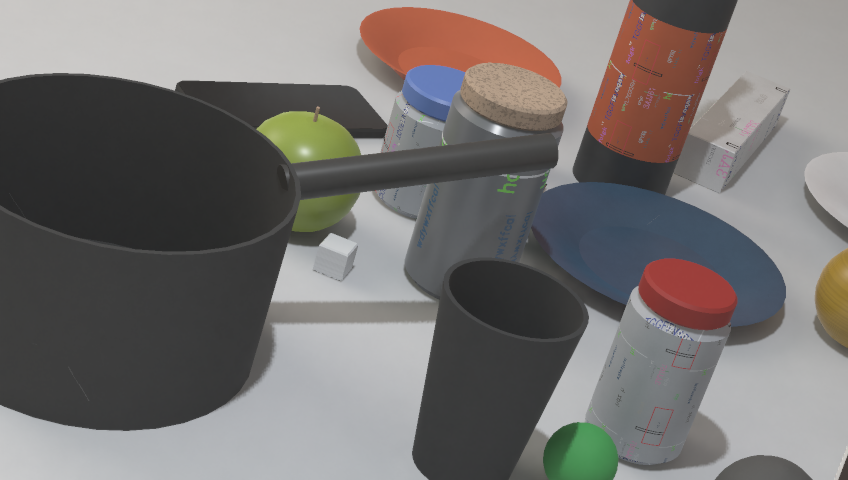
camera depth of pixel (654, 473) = 41.1 inches
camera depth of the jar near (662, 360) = 39.6 inches
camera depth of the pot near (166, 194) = 42.6 inches
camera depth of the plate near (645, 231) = 51.7 inches
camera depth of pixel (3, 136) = 40.5 inches
